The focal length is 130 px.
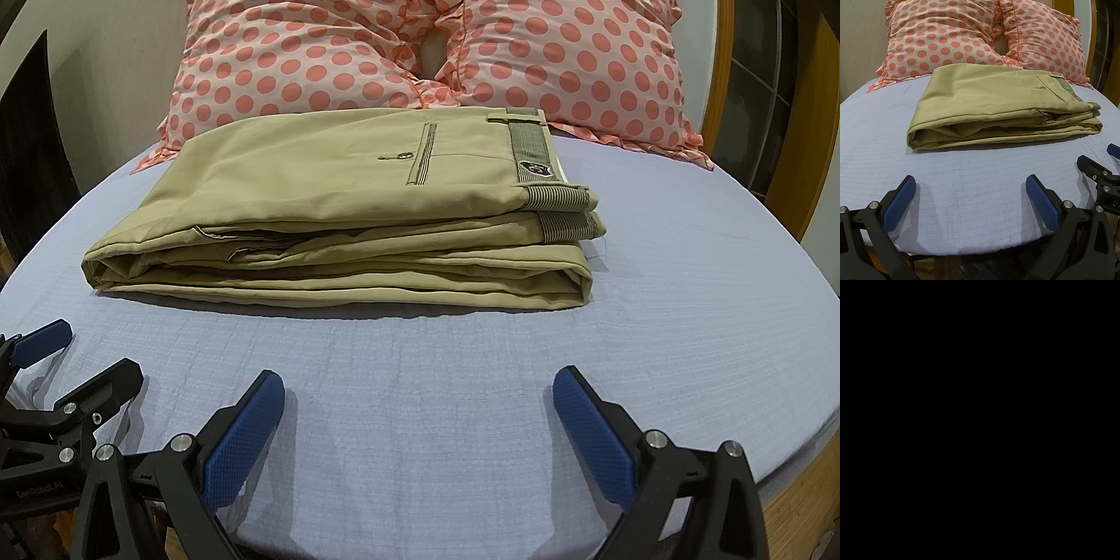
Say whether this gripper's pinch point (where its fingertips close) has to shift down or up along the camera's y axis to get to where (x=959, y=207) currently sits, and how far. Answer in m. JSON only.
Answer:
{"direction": "down", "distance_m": 0.020}

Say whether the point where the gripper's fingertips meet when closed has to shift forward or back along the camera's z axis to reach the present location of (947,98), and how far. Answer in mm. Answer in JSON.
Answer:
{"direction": "forward", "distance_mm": 58}

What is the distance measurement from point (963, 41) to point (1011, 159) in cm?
40.8

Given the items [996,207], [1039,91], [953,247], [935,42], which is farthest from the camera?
[935,42]

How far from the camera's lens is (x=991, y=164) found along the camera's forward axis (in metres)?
0.131

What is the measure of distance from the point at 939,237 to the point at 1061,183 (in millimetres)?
126

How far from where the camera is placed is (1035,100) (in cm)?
19.5

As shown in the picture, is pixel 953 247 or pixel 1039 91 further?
pixel 1039 91

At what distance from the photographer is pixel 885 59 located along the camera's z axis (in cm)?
32.0

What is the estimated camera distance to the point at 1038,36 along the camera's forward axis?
0.337m

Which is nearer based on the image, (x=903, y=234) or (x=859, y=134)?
(x=903, y=234)

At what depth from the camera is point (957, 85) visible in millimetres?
224

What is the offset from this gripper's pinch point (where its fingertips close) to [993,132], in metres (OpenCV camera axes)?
(0.024, -0.044, 0.019)

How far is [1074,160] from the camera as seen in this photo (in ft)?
0.450

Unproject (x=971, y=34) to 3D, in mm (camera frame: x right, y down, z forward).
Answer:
(-23, -376, 358)

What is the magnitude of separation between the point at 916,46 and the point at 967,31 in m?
0.183

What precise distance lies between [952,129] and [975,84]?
0.128 metres

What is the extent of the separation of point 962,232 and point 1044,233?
0.225 feet

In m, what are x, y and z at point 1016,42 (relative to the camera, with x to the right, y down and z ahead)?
(0.153, -0.387, 0.406)

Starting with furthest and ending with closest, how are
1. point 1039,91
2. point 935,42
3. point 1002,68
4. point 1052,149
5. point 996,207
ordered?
point 935,42
point 1002,68
point 1039,91
point 1052,149
point 996,207

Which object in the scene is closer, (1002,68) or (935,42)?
(1002,68)

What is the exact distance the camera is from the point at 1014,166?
13.0 centimetres

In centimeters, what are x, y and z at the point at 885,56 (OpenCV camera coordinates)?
(-43.4, -39.8, 40.1)

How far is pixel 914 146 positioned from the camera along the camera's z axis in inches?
5.36

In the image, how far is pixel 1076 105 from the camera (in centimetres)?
15.8

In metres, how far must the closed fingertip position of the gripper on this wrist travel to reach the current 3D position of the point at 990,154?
0.030
